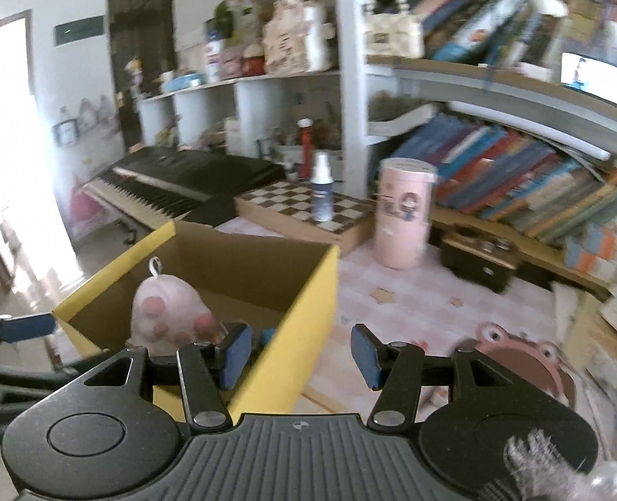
distance the chessboard at [306, 215] to the black case at [478, 260]: 30.8 cm
the pink plush toy at [163, 313] → the pink cylinder at [404, 215] length: 34.5 cm
estimated 3D distance, the surface at [83, 254] to the surface at [458, 97]: 268.8 cm
the surface at [83, 254] range from camera: 204.4 cm
camera depth of the black case at [478, 260]: 42.4 cm
farthest of the chessboard at [306, 215] and the pink cylinder at [404, 215]: the chessboard
